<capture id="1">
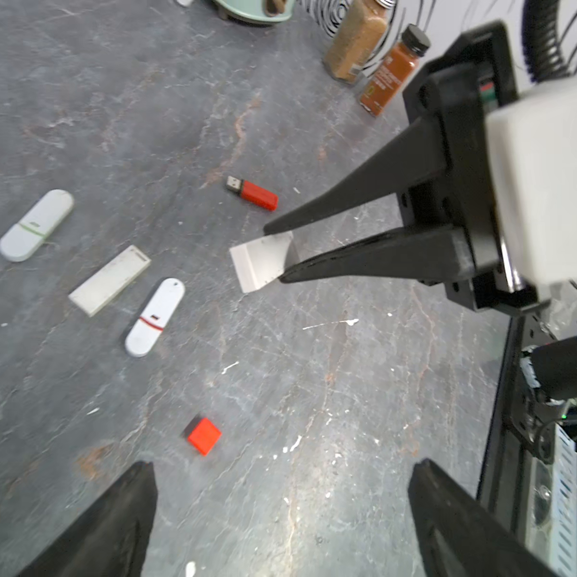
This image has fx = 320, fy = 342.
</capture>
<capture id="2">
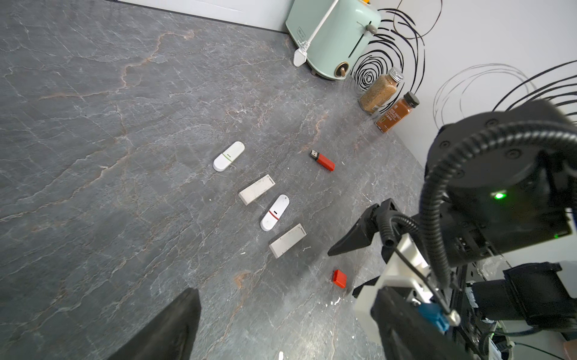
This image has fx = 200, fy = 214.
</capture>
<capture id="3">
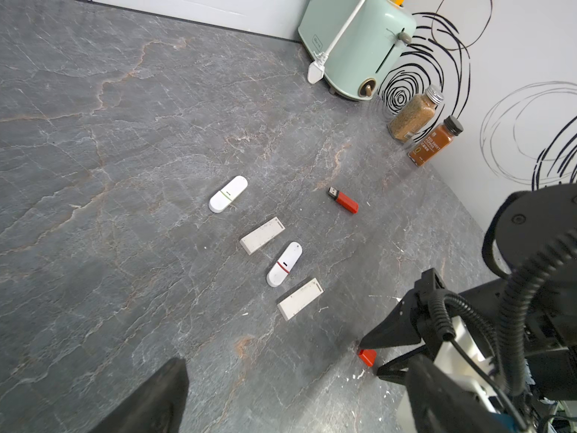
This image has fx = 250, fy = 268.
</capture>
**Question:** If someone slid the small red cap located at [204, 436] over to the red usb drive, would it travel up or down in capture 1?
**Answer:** up

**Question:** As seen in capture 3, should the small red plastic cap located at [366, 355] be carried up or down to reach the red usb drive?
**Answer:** up

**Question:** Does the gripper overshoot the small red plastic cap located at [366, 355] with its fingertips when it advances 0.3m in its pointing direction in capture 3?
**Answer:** yes

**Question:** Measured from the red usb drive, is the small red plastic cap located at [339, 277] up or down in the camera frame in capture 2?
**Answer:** down

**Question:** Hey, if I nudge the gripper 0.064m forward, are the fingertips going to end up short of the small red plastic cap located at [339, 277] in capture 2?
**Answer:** yes

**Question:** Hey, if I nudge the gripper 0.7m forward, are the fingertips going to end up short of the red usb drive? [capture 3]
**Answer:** no

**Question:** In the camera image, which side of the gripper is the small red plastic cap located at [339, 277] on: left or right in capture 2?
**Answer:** right

